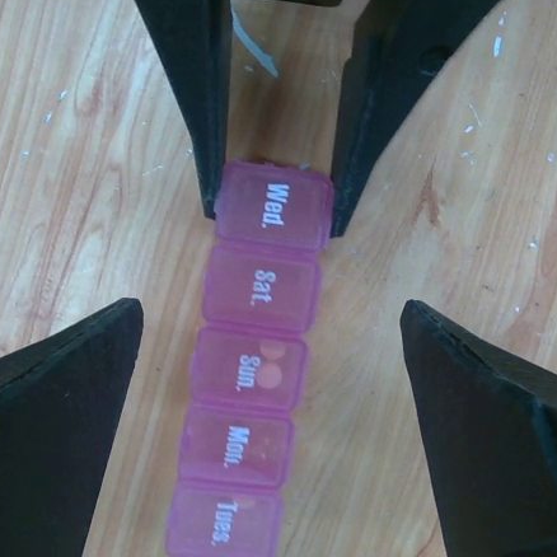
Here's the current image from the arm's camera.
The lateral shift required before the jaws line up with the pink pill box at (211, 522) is 22 millimeters to the left.
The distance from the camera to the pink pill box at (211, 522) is 175 millimeters.
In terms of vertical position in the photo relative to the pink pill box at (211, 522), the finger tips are further up.
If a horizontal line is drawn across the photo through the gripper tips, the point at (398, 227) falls above it.
